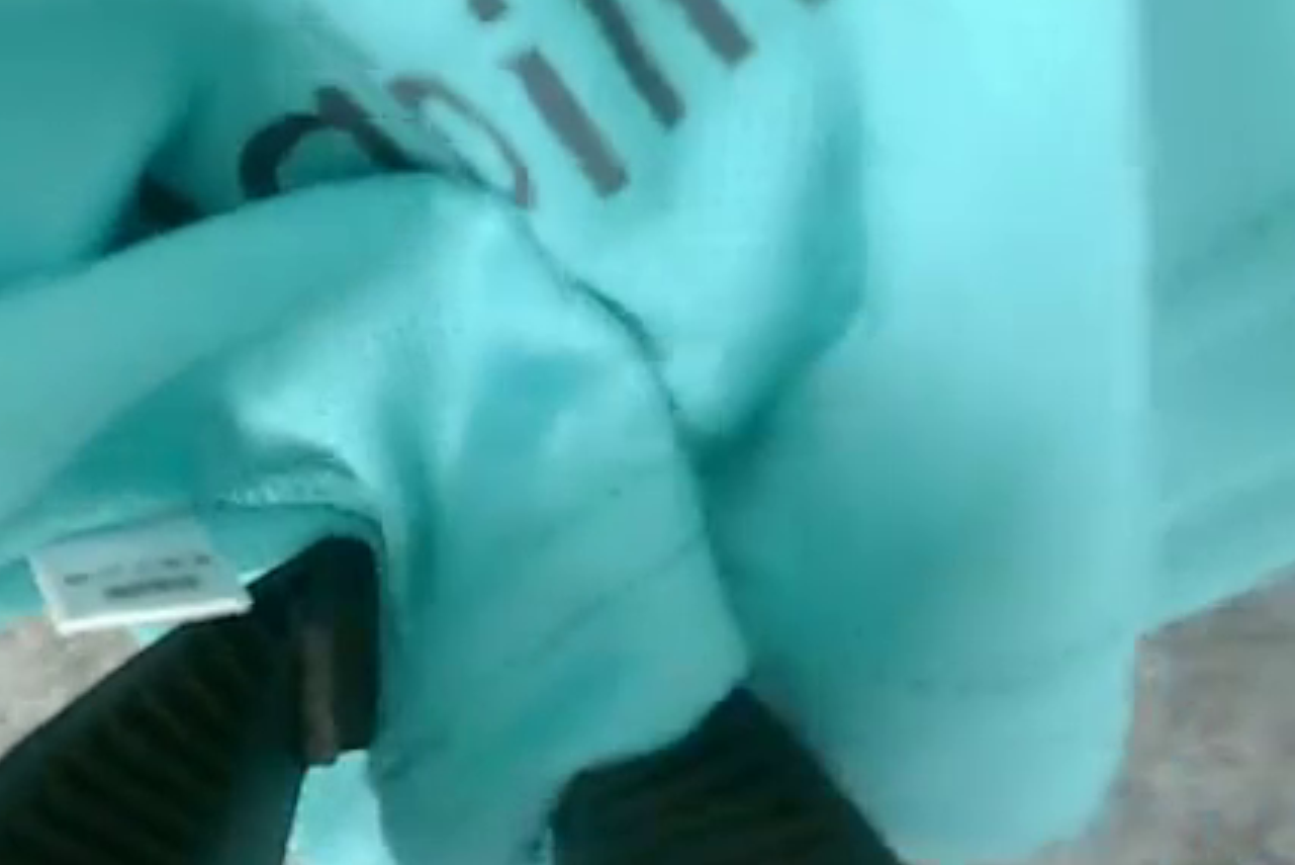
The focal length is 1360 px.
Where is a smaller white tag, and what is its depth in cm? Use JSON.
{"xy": [141, 581], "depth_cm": 10.8}
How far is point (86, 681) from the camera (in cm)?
13.6
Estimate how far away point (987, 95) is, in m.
0.089
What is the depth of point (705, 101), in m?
0.093
